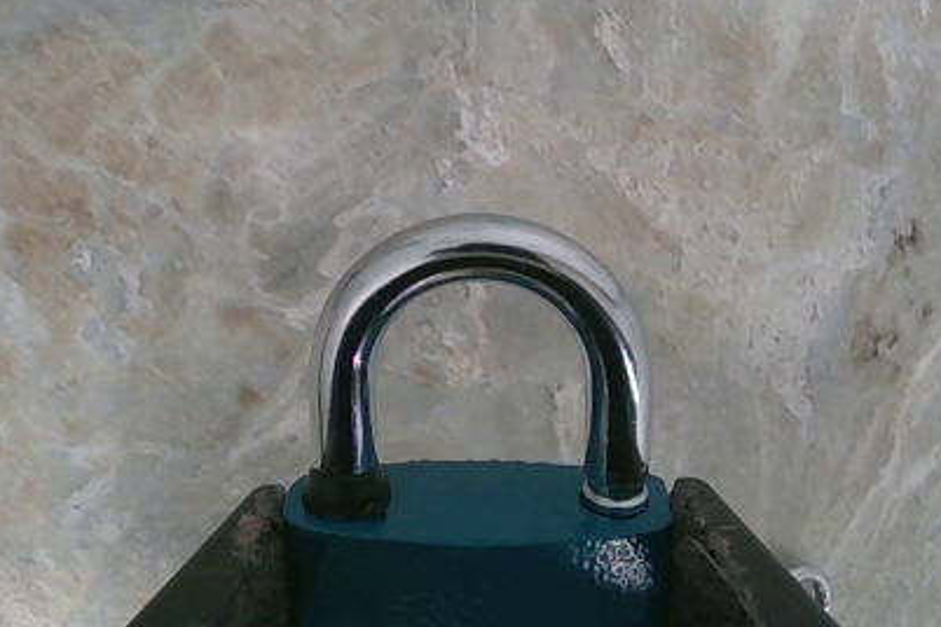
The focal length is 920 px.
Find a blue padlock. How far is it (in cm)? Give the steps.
Location: (481, 600)
Edges: (289, 495), (665, 495)
Span in pixels = 665 − 289 = 376 px
Real span ≈ 3.6 cm
Depth = focal length × real span ÷ span in pixels = 920 × 3.6 ÷ 376 = 8.8 cm
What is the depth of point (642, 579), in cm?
7.2
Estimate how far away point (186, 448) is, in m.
0.186
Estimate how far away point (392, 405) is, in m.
0.205
